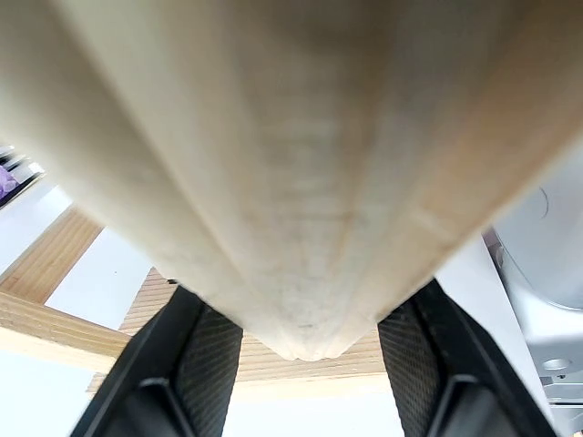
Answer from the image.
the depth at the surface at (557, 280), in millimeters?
172 millimeters
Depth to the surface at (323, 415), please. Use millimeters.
187 millimeters
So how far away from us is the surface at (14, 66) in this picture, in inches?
1.8 inches
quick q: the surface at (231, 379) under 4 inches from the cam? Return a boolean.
true
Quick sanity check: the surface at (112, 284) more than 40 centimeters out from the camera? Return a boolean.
false
